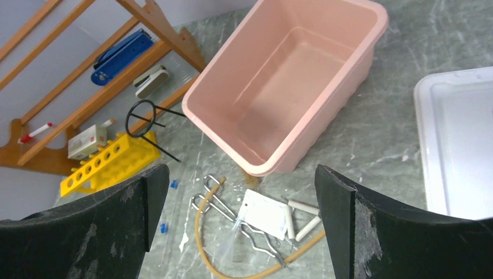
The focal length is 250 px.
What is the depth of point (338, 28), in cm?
42.8
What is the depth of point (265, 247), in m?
0.449
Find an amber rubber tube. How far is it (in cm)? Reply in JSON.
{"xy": [319, 236], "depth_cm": 41.4}
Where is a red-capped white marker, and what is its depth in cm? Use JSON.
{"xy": [26, 138], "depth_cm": 60.2}
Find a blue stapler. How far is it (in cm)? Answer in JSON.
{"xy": [111, 61], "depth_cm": 51.0}
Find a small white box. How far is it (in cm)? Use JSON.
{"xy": [84, 143], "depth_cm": 67.9}
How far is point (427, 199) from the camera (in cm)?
36.7
